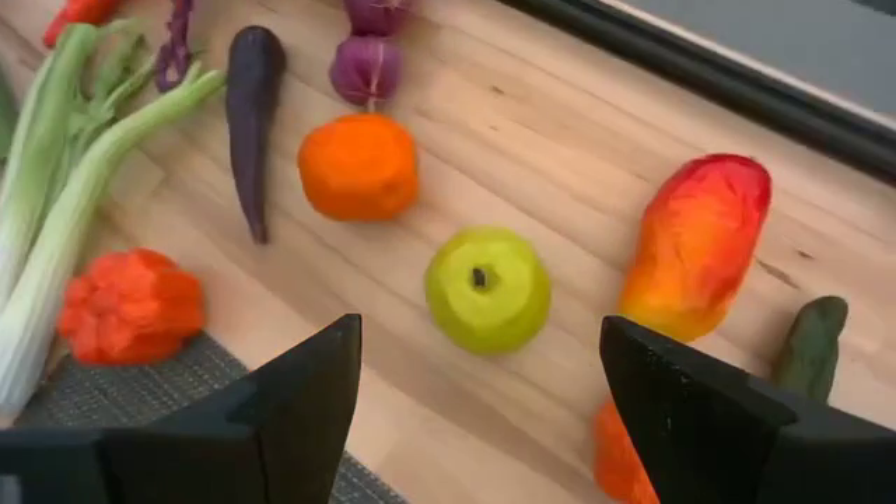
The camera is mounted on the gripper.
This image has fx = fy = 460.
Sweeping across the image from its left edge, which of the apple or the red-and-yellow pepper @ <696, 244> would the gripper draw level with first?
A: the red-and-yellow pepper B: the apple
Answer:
B: the apple
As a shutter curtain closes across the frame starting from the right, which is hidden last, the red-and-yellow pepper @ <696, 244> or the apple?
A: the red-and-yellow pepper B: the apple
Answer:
B: the apple
